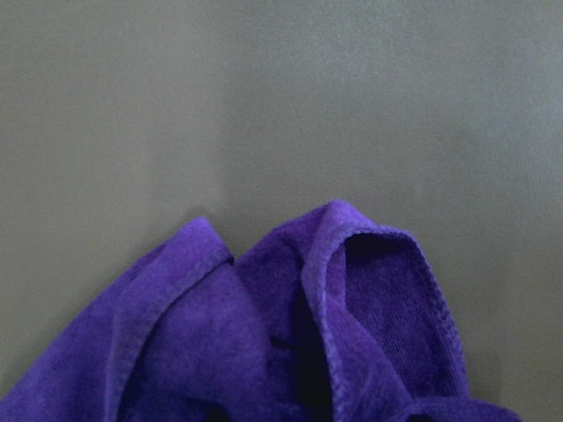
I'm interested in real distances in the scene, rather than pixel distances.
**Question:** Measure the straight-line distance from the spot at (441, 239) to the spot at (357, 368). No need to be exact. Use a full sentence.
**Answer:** From the spot at (441, 239) to the spot at (357, 368) it is 7 cm.

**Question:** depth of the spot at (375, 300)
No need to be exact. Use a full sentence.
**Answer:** The estimated depth of the spot at (375, 300) from the camera is 16 cm.

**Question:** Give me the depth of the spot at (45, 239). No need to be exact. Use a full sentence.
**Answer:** Measured from the camera, the spot at (45, 239) is 17 cm away.

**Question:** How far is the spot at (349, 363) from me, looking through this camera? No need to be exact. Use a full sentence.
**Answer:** The distance from the camera to the spot at (349, 363) is 12 cm.

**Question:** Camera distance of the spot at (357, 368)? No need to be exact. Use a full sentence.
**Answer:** From the viewpoint of this photo, the spot at (357, 368) is 12 cm away.

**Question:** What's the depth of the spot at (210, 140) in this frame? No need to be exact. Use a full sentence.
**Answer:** Seen from the camera, the spot at (210, 140) lies at a depth of 17 cm.

